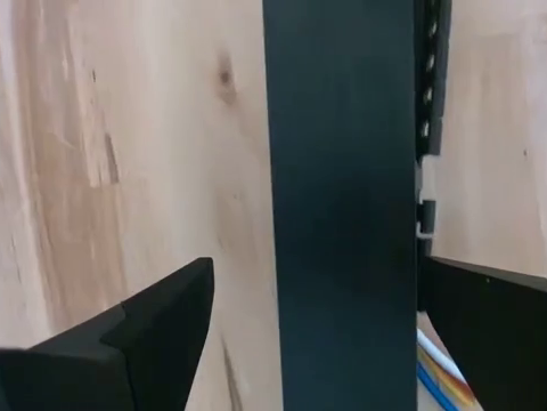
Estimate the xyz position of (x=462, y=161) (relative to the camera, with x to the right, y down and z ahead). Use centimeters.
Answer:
(8.8, -2.0, 17.0)

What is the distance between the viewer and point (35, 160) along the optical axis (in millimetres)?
209

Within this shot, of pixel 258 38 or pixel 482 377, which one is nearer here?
pixel 482 377

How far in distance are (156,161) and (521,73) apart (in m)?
0.181

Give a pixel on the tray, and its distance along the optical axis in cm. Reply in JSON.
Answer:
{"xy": [342, 171], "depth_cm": 9.8}

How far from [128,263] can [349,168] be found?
0.149 m

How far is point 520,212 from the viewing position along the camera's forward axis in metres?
0.166

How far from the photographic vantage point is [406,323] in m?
0.097

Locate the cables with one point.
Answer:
(438, 364)

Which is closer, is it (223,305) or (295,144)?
(295,144)

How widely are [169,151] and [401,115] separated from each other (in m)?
0.134

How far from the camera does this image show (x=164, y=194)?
7.74 inches

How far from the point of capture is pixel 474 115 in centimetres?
16.8

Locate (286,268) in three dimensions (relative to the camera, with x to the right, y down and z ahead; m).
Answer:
(0.004, 0.018, 0.102)

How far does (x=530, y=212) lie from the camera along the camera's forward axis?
0.166 m

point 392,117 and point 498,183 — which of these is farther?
point 498,183

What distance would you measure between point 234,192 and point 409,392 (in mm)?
121

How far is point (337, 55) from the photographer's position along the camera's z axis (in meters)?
0.095

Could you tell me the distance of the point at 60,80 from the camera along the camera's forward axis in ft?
0.672
